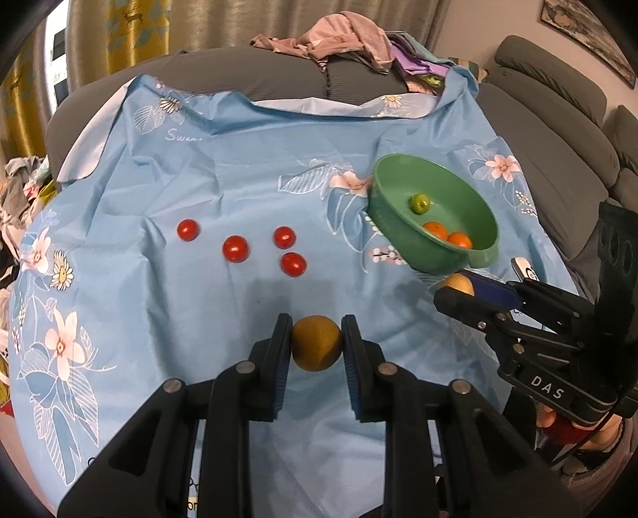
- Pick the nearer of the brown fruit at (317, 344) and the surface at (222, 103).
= brown fruit at (317, 344)
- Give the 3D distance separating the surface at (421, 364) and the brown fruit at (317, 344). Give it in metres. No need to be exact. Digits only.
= 0.17
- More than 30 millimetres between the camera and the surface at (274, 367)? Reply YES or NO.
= YES
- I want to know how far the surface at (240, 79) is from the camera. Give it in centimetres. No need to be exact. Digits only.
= 42
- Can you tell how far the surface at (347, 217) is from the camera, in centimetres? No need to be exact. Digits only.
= 32
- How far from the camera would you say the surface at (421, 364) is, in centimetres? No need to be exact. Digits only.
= 22
